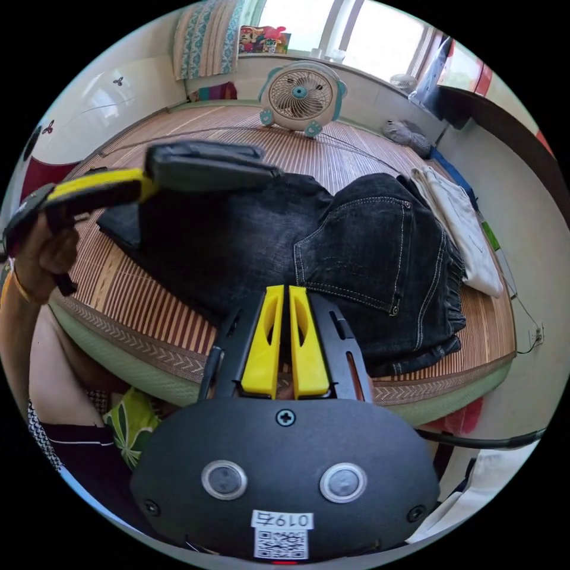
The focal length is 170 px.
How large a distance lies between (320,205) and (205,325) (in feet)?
0.894

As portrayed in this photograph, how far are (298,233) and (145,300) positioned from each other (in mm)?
258

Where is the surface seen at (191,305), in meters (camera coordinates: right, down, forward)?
(-0.125, 0.023, 0.199)

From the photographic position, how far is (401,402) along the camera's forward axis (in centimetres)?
17.6

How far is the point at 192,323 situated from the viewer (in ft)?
0.633

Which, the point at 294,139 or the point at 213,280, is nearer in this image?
the point at 213,280

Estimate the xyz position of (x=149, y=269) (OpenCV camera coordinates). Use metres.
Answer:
(-0.212, -0.029, 0.207)

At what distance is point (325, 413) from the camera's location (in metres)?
0.045

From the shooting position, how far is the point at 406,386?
18.5 centimetres

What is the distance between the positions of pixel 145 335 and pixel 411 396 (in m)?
0.401

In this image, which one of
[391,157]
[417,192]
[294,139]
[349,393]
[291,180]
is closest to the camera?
[349,393]

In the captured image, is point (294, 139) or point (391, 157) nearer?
point (294, 139)

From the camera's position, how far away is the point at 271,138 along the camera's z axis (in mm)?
432

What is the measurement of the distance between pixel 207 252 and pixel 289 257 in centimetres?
11.7

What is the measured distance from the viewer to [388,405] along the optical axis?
0.173 metres

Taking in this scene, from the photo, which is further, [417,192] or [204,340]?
[417,192]

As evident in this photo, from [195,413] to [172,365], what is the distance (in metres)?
0.182

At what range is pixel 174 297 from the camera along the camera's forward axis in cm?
20.2

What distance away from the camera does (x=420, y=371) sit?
0.639 ft

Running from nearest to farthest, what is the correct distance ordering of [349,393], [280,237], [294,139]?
[349,393], [280,237], [294,139]

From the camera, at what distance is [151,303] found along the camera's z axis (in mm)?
193

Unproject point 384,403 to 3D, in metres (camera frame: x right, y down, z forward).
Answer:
(0.137, 0.160, 0.174)

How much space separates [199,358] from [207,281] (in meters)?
0.101
